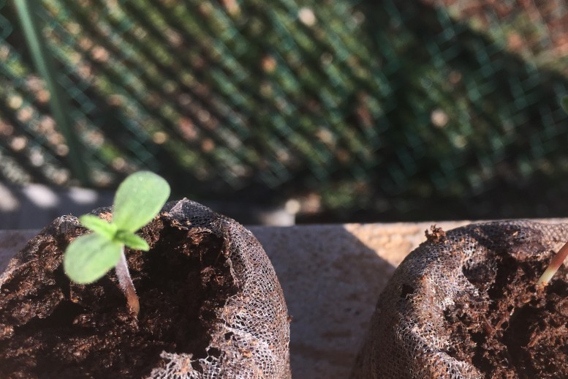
[request] How far away does the small green seedling located at 118,235 sit from the point where this was shot? (in centimeters)
[reply] 11.8
